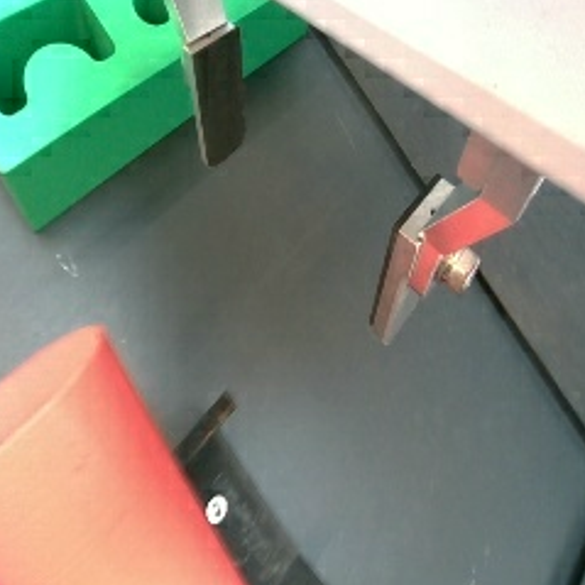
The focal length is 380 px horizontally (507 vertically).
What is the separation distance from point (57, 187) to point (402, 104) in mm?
241

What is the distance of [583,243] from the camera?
271 mm

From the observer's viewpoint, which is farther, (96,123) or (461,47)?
(96,123)

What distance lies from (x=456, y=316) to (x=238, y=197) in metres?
0.174

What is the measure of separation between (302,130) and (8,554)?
25.1 cm

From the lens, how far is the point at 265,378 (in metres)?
0.233

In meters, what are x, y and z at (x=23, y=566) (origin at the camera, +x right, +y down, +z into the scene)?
(-0.068, 0.052, 0.094)

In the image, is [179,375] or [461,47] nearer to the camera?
[461,47]

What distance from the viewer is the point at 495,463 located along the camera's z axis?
27.0cm

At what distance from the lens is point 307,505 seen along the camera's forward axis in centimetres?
22.3

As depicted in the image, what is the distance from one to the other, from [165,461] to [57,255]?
0.143 metres

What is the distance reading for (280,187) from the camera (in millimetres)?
268

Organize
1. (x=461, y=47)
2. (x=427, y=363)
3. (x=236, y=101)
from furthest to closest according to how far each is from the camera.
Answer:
(x=427, y=363), (x=236, y=101), (x=461, y=47)

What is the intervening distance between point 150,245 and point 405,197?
7.54 inches

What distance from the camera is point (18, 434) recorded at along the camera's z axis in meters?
0.086

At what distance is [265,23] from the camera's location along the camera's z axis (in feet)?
0.837

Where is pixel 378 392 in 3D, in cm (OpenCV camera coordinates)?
(5.7, 5.0, 25.5)

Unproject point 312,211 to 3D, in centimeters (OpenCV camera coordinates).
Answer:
(1.4, -4.3, 27.2)

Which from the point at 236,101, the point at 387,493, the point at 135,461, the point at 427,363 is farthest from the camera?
the point at 427,363

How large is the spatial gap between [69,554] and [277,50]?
276mm

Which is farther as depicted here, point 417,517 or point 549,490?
point 549,490

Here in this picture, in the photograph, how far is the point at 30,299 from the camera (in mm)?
203

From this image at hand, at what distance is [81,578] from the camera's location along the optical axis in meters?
0.100
